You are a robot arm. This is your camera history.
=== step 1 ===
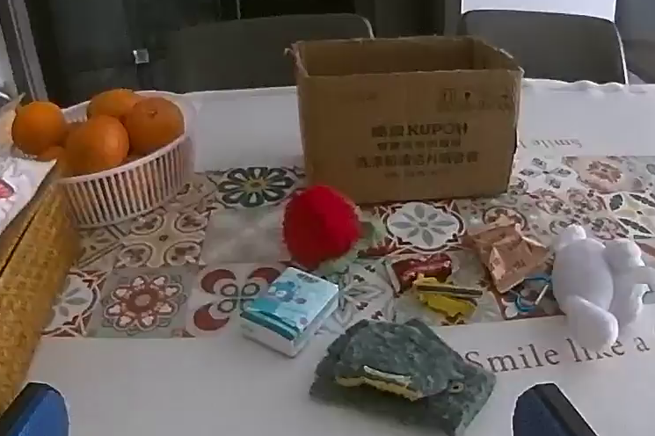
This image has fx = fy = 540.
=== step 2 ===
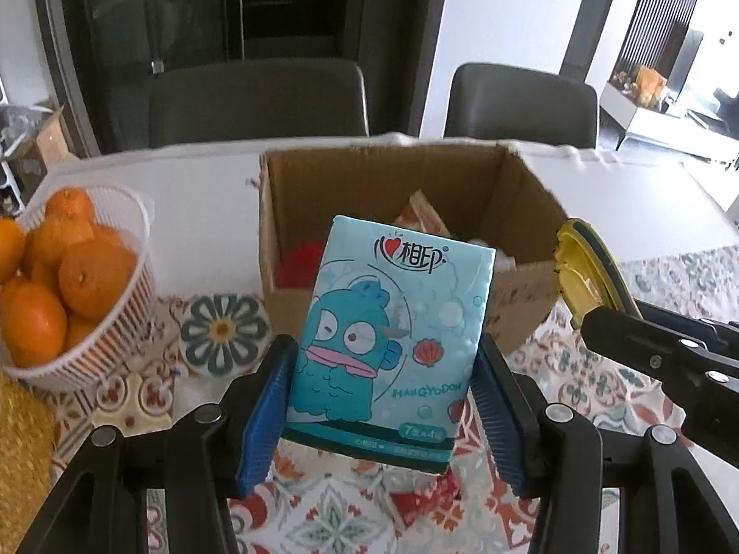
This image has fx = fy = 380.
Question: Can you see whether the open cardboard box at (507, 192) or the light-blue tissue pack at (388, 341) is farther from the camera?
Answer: The open cardboard box

